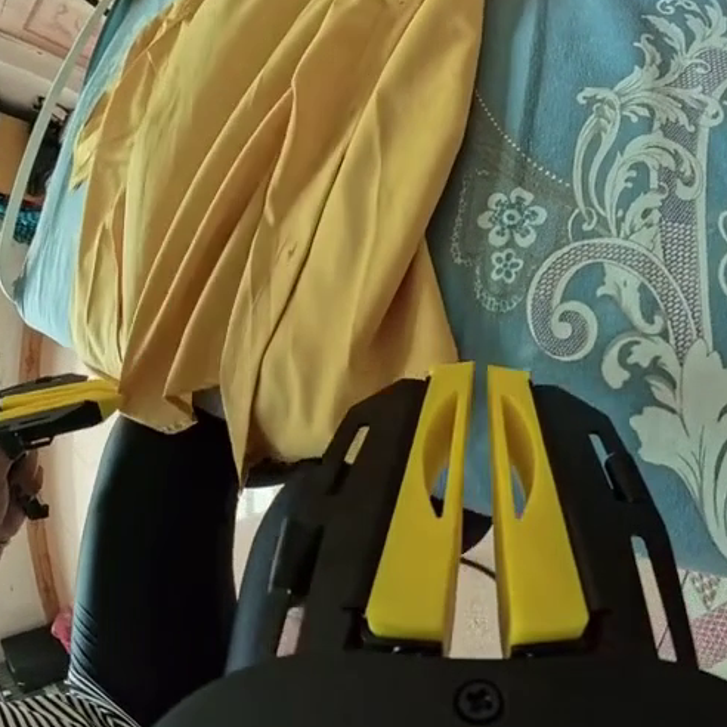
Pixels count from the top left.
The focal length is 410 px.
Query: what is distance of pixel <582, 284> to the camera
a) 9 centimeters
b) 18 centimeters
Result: b
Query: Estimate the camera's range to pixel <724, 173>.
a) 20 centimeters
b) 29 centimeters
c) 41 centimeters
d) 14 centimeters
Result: d
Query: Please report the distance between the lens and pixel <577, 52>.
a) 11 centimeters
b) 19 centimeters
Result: b
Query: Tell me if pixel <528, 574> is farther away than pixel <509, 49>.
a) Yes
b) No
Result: b
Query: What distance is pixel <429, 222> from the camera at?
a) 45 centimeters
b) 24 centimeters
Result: b
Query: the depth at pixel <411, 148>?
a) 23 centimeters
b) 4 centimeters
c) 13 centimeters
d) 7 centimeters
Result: a
